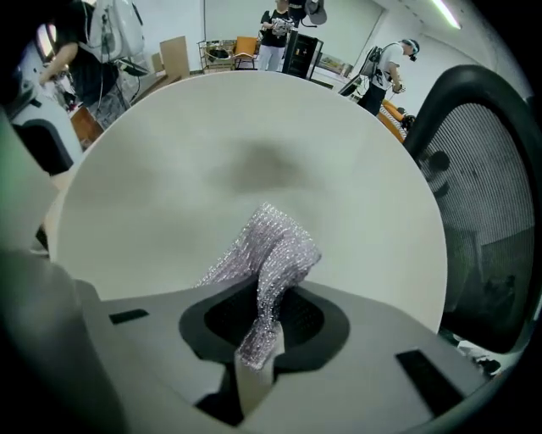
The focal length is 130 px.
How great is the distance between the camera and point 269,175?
127 millimetres

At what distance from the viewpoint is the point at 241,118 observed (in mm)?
117

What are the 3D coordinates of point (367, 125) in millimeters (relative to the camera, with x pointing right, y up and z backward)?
(103, 94, -99)

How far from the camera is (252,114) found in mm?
117

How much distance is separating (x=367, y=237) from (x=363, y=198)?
40 mm

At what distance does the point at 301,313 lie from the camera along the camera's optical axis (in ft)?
0.230

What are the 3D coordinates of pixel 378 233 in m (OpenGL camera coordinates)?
(0.111, -0.020, -0.107)

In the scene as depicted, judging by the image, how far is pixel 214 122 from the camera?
11.3cm

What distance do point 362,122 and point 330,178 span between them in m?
0.072

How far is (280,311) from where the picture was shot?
9.3cm

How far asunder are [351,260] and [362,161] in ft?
0.340

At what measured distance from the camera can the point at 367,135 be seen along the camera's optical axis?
102 mm

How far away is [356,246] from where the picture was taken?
0.114 metres

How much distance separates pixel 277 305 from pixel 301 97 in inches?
8.25

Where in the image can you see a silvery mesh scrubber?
(269, 255)
